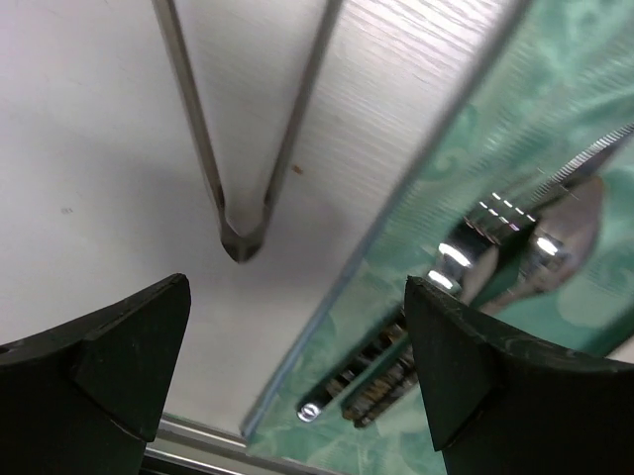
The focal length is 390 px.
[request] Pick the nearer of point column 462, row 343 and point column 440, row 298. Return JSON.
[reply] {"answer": "point column 462, row 343"}
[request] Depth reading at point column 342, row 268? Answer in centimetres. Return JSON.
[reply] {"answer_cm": 21.1}
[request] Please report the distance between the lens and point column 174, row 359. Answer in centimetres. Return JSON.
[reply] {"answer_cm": 13.8}
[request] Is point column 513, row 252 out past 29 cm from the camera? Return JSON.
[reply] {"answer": false}
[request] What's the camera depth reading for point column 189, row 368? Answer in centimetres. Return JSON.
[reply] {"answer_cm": 25.5}
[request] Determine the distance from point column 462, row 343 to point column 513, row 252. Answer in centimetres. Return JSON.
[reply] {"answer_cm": 12.9}
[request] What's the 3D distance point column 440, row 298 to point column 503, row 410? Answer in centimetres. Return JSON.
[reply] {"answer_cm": 4.7}
